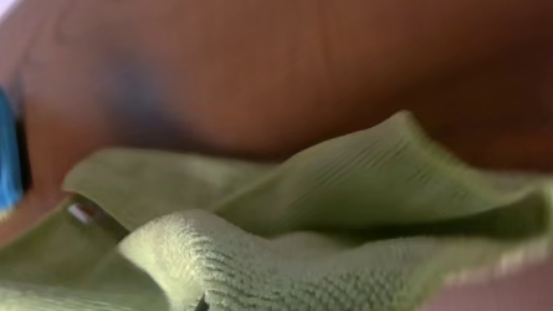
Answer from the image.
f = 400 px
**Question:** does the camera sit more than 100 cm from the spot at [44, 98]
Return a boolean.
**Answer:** false

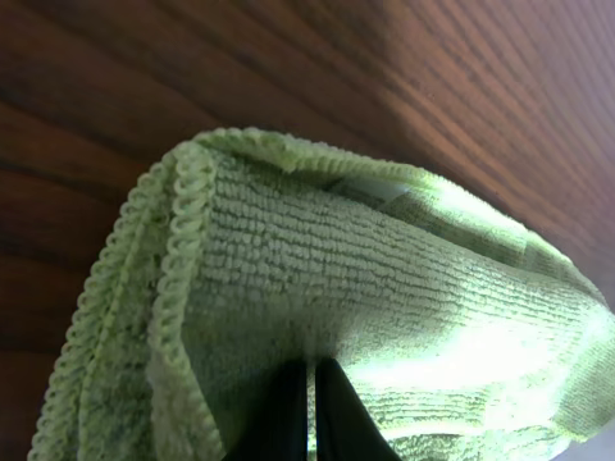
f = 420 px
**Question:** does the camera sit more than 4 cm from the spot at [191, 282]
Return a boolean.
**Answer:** true

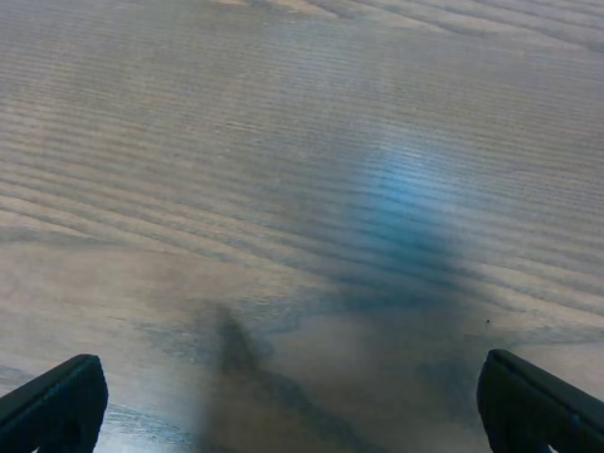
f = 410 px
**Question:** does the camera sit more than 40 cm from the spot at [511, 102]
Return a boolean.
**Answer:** false

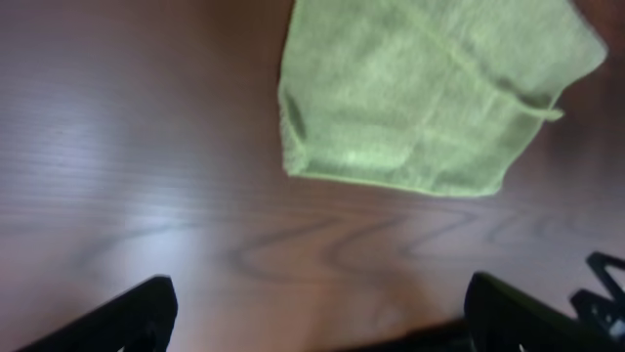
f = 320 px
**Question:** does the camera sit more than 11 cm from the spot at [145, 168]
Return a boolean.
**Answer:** true

